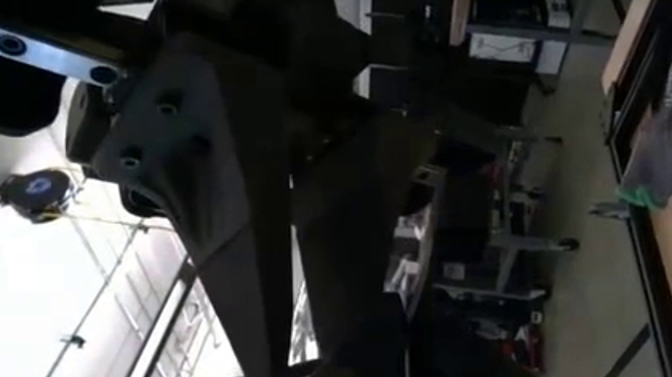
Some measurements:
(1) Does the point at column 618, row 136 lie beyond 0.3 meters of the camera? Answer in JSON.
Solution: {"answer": true}
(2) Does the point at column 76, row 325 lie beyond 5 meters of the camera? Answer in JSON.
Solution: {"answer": false}
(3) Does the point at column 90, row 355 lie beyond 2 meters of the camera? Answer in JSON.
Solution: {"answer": true}
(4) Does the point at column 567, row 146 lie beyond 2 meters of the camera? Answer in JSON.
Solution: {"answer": true}
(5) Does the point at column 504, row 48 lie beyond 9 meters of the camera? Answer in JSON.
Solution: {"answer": false}
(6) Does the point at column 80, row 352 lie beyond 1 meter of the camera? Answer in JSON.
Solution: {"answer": true}
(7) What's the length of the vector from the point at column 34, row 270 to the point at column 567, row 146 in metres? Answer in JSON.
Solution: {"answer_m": 3.4}
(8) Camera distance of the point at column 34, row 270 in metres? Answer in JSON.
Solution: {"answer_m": 2.7}
